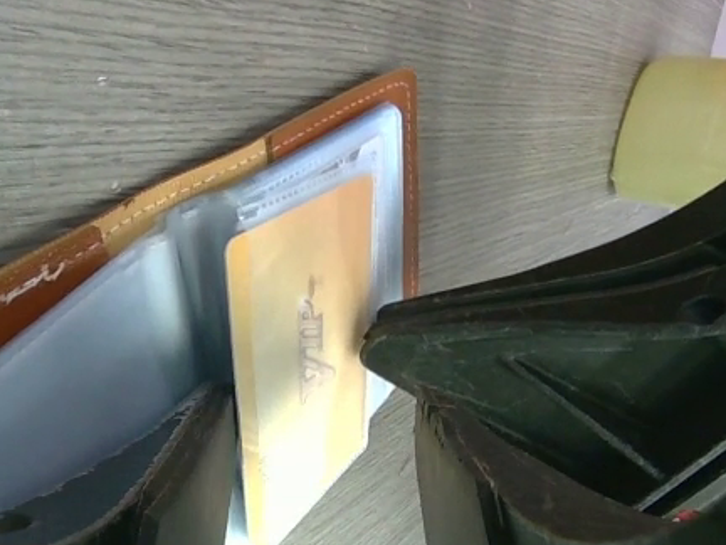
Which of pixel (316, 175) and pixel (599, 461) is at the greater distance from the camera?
pixel (599, 461)
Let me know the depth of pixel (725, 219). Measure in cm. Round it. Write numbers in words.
sixteen centimetres
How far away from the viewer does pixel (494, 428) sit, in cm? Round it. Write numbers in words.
eighteen centimetres
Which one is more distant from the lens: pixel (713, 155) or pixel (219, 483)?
pixel (713, 155)
